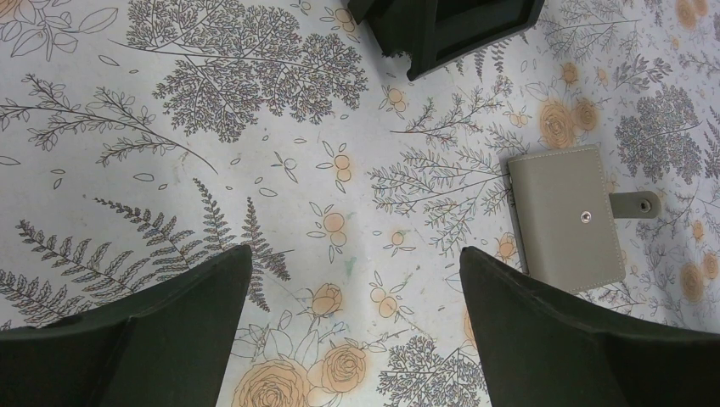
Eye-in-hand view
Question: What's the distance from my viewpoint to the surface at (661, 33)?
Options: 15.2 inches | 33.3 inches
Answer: 15.2 inches

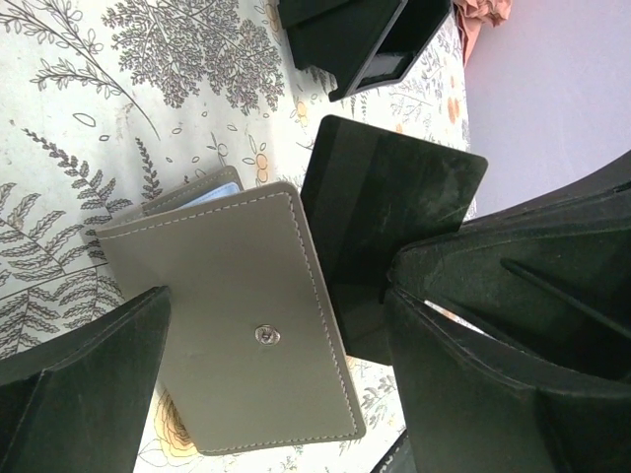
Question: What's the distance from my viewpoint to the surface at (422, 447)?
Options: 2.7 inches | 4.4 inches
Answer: 4.4 inches

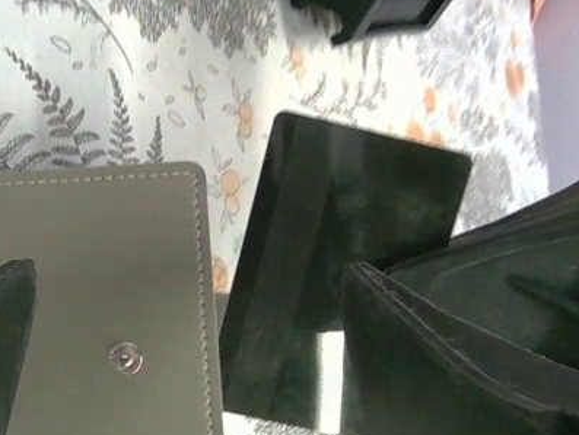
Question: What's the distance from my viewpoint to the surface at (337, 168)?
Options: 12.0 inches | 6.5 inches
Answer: 6.5 inches

